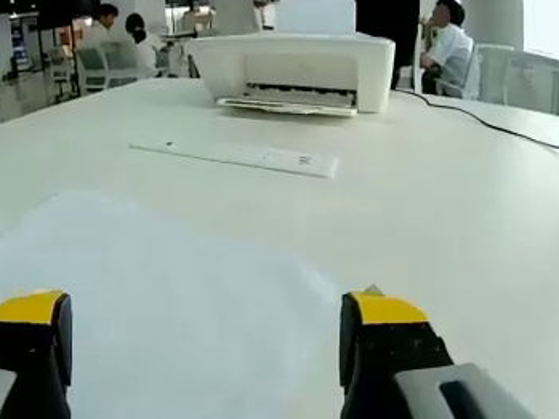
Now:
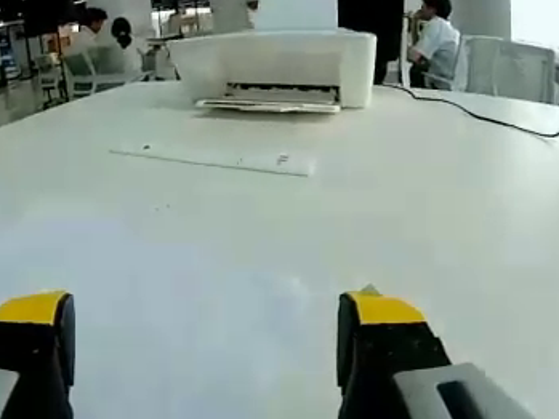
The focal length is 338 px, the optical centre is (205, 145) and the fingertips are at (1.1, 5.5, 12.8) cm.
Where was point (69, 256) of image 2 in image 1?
[85, 249]
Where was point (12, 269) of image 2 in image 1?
[28, 262]
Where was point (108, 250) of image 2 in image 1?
[130, 243]
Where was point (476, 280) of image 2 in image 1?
[482, 285]
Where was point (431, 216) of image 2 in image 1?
[443, 221]
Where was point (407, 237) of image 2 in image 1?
[420, 240]
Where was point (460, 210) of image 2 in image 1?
[471, 216]
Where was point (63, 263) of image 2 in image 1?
[78, 255]
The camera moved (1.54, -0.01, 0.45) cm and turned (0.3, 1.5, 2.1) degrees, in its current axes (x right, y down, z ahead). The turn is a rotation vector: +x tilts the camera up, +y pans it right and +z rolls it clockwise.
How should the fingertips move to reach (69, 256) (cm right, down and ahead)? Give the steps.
Match in image 1: (85, 249)
Lens distortion: too large to triangulate
Depth ~ 24.7 cm
Right of the camera ~ -11.0 cm
Down from the camera ~ 9.0 cm
Offset = (right, down, depth) - fingertips = (-11.0, 9.0, 24.7) - (1.1, 5.5, 12.8) = (-12.1, 3.5, 11.9) cm
Between the fingers? no
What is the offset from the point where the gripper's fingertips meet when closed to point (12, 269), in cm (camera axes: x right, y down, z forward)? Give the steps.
Match in image 1: (28, 262)
Lens distortion: too large to triangulate
Depth ~ 22.8 cm
Right of the camera ~ -15.7 cm
Down from the camera ~ 10.1 cm
Offset = (right, down, depth) - fingertips = (-15.7, 10.1, 22.8) - (1.1, 5.5, 12.8) = (-16.8, 4.6, 10.0) cm
Between the fingers? no
